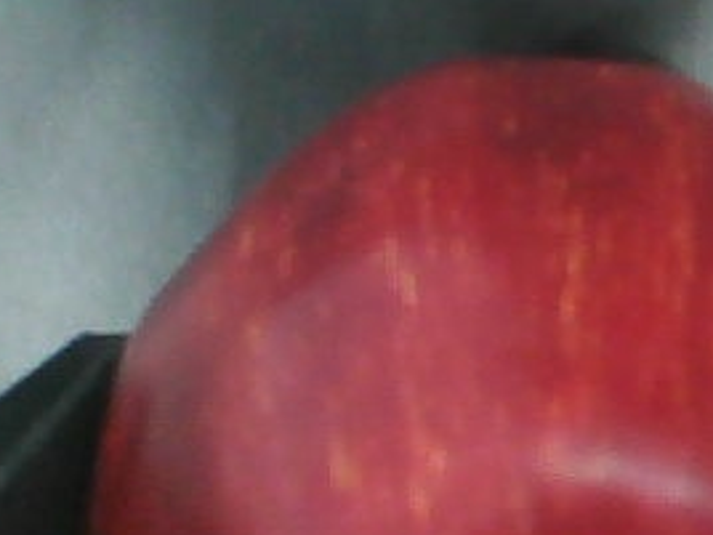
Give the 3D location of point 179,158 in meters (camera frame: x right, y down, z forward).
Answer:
(-0.021, -0.013, 0.163)

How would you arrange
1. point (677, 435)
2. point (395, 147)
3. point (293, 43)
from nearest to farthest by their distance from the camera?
1. point (677, 435)
2. point (395, 147)
3. point (293, 43)

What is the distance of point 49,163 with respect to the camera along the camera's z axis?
0.548 ft

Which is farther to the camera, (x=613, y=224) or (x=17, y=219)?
(x=17, y=219)

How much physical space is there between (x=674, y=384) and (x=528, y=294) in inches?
0.46

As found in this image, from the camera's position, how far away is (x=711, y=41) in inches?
5.64

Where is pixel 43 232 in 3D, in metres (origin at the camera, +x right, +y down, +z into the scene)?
(-0.037, -0.005, 0.170)

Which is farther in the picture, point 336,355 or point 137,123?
point 137,123

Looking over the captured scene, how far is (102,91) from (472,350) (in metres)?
0.088

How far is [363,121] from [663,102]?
2.6 centimetres

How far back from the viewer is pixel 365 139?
10.9 centimetres

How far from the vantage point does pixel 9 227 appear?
6.72 inches

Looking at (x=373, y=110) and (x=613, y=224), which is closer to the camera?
(x=613, y=224)

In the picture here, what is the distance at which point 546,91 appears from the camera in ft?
0.367

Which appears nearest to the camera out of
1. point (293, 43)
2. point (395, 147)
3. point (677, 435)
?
point (677, 435)

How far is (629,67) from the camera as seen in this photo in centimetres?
12.0

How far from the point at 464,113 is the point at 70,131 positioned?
71mm

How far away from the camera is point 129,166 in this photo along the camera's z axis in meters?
0.165

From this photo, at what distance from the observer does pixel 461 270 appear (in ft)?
0.305

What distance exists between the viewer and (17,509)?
9.8 cm

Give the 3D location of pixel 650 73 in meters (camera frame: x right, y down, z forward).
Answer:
(0.027, -0.018, 0.120)

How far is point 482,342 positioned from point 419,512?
12mm
